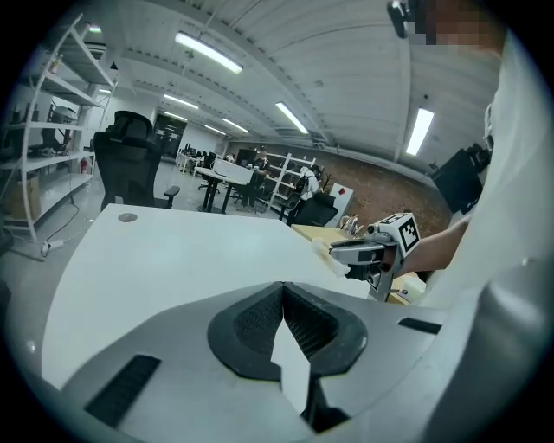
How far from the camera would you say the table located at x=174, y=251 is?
~24.8 centimetres

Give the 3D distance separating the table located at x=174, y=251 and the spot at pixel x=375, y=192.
~396.8 centimetres

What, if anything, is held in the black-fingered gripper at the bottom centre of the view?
The gripper isn't holding any object.

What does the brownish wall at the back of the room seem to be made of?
Brick

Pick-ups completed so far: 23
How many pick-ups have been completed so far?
So far, 23 pick-ups have been completed.

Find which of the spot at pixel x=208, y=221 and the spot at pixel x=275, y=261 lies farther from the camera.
the spot at pixel x=208, y=221

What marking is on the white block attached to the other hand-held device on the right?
A black-and-white square marker pattern

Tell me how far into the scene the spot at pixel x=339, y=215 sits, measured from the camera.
~299.0 centimetres

